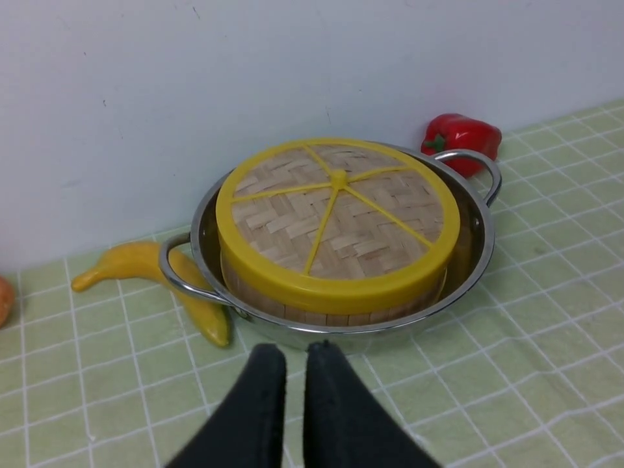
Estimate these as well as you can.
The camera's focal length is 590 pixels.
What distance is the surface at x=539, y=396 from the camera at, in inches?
19.1
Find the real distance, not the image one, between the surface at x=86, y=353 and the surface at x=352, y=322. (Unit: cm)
24.6
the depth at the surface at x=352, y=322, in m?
0.476
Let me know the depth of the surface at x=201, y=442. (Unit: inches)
3.1
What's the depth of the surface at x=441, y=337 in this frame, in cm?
53.2
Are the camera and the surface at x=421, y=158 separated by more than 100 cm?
no
